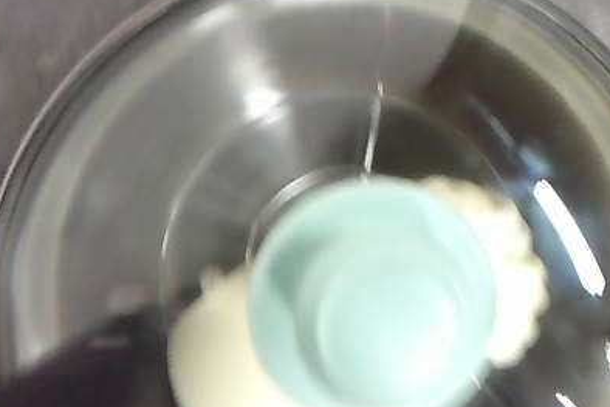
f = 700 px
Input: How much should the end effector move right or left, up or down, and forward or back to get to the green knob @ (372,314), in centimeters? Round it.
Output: Left: 0 cm, then up: 1 cm, then back: 1 cm.
